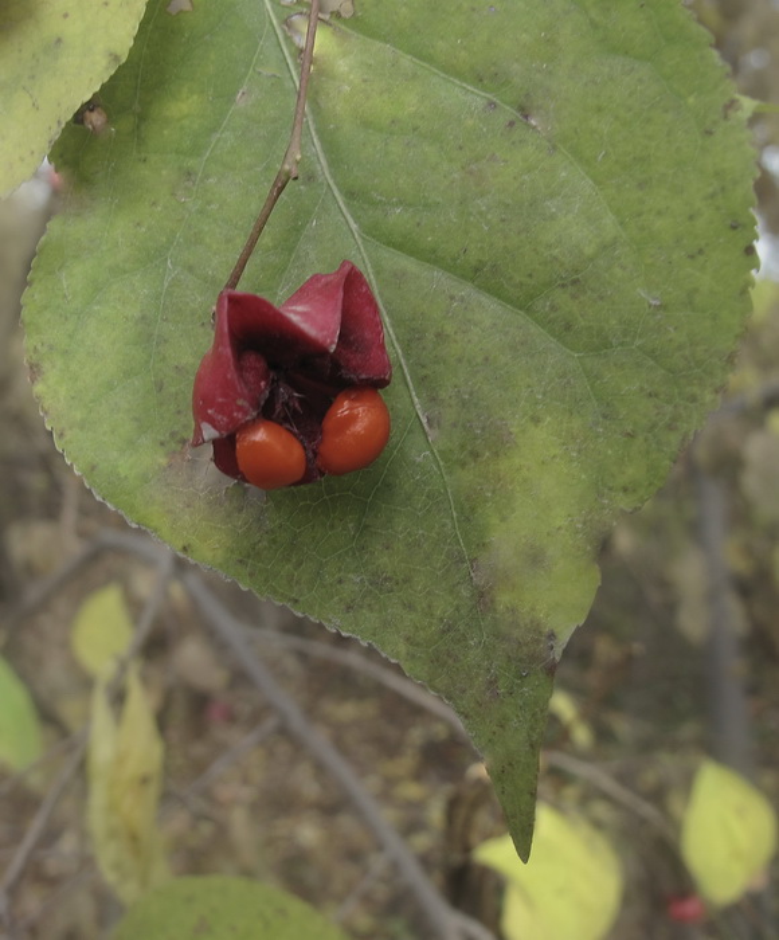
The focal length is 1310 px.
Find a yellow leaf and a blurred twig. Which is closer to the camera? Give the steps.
Yellow leaf: at (125, 791), depth ≈ 21.8 cm
Blurred twig: at (335, 767), depth ≈ 24.9 cm
Depths: 21.8 < 24.9
Closer to the camera: yellow leaf
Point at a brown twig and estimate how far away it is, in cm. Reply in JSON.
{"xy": [367, 670], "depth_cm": 26.2}
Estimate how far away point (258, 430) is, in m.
0.146
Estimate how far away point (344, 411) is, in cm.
14.6
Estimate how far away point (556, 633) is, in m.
0.144
